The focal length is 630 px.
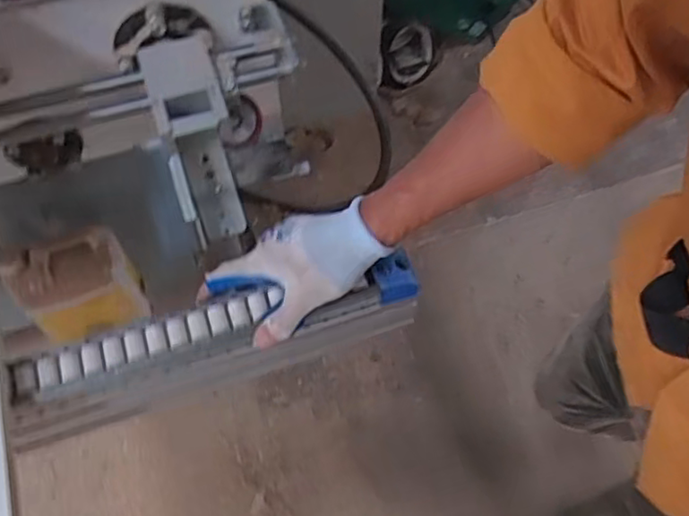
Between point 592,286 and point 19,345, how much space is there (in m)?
1.285

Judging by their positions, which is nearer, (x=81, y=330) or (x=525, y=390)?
(x=81, y=330)

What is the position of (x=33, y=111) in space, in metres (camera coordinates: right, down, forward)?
(-0.379, -0.179, 0.776)

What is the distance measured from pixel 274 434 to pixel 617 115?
1.061 metres

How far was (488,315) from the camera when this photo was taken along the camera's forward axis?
1.493m

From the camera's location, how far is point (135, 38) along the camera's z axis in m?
0.825

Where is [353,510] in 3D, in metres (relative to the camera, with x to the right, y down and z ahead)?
(0.018, 0.498, 1.247)

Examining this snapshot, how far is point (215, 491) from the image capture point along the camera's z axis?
1.279m

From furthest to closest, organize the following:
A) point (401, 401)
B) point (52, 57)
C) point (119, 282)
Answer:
1. point (401, 401)
2. point (119, 282)
3. point (52, 57)

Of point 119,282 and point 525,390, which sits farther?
point 525,390

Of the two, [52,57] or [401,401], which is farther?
[401,401]

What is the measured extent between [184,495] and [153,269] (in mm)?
462

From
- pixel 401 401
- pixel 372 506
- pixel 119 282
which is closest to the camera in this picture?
pixel 119 282

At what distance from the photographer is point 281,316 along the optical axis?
0.517 m

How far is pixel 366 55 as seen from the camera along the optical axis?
1747 millimetres

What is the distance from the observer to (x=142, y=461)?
128.3 cm

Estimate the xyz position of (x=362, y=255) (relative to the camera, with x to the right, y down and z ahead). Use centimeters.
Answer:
(1.5, -0.2, 51.5)

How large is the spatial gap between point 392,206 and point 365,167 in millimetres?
1176

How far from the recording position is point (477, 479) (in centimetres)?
128.3

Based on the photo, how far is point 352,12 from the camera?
1.654m

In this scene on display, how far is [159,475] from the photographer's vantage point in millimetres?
1278

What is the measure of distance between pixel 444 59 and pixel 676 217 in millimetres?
1385

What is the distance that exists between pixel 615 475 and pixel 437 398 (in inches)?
14.88
